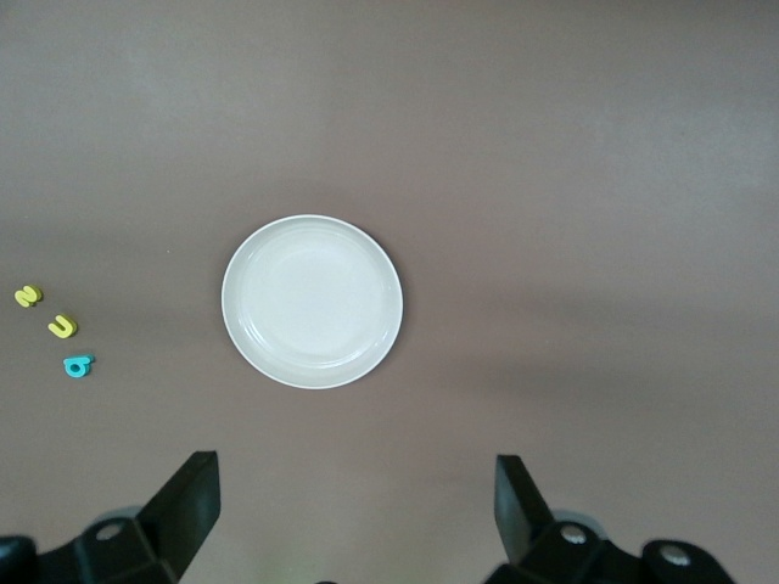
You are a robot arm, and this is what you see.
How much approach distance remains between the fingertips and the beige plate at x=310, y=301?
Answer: approximately 38.0 cm
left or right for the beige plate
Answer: left
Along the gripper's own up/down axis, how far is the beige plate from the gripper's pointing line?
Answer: 0.8 cm up
